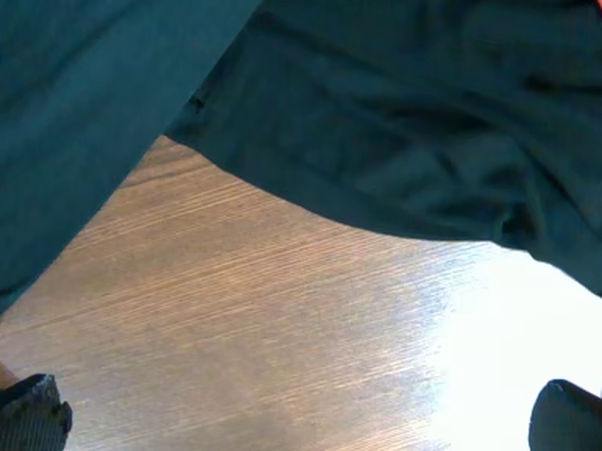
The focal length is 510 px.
Prompt: To point the jaws dead-on at the dark cloth at (x=11, y=55), how much should they move horizontally and vertically in the tool frame?
a: right by 195 millimeters and up by 30 millimeters
b: left by 195 millimeters and up by 30 millimeters
c: left by 195 millimeters and down by 30 millimeters
d: right by 195 millimeters and down by 30 millimeters
Response: b

Prompt: How far forward is the dark cloth at (x=11, y=55), measured from the fingertips along where the gripper points?
a: 464 millimeters
b: 761 millimeters
c: 172 millimeters
d: 282 millimeters
Response: d

